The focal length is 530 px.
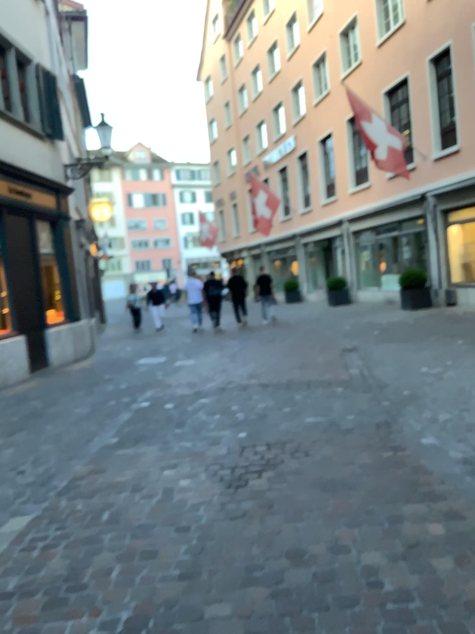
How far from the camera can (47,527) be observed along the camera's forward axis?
120 inches

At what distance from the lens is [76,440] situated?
473 cm

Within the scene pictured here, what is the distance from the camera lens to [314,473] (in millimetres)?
3443

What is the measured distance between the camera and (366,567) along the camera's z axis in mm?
2289

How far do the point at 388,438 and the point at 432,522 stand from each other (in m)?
1.34

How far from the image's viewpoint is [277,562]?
2.39 meters

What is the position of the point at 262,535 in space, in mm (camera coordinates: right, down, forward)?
(128, 1118, 2652)

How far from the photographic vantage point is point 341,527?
266cm

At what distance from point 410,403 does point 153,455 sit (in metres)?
2.28

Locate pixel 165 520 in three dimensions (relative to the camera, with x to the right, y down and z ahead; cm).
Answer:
(-39, 116, 294)

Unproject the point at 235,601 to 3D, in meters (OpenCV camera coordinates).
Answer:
(-0.01, 1.16, 2.13)

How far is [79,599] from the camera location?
226 cm

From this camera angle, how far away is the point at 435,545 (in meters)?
2.44

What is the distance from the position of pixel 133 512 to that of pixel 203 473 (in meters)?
0.64

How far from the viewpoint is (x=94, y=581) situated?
238 cm
